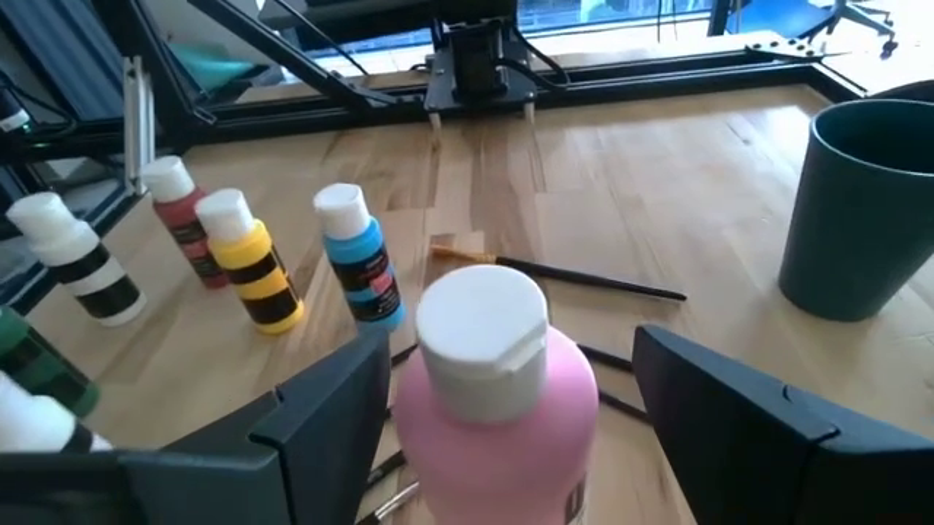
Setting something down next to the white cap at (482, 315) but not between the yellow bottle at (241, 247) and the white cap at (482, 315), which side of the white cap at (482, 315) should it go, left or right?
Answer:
right
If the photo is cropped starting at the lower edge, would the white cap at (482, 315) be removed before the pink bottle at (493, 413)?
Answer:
no
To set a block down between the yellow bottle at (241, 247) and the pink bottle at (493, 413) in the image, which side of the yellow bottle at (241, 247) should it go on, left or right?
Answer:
right
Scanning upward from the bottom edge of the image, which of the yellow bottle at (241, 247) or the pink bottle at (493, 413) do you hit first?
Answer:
the pink bottle
